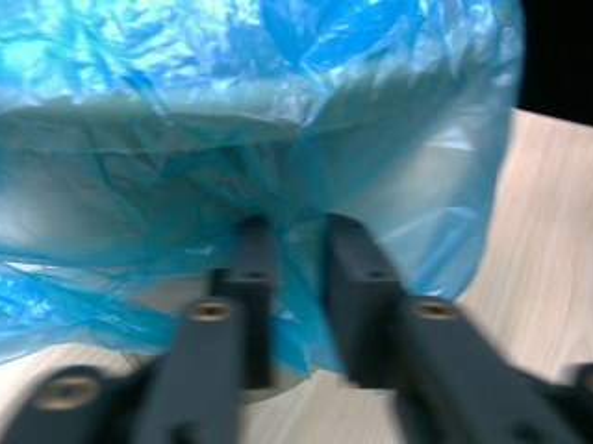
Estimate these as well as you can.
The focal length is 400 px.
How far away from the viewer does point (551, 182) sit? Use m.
0.401 meters
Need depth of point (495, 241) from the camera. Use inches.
13.3 inches
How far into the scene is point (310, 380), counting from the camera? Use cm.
24.1 centimeters
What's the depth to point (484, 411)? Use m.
0.050 meters
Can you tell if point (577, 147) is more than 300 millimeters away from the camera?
yes
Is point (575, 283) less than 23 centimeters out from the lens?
no
